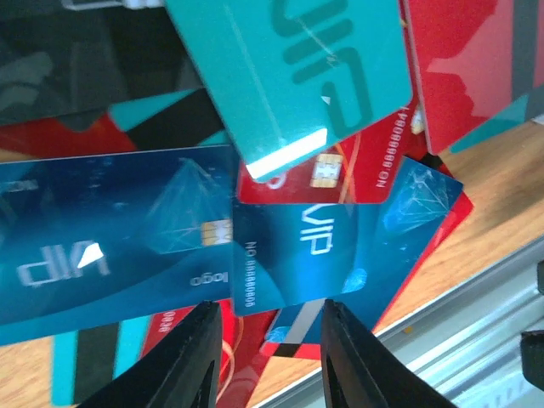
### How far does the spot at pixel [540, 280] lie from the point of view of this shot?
14.0 centimetres

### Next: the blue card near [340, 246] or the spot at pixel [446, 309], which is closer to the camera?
the blue card near [340, 246]

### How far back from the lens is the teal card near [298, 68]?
8.5 centimetres

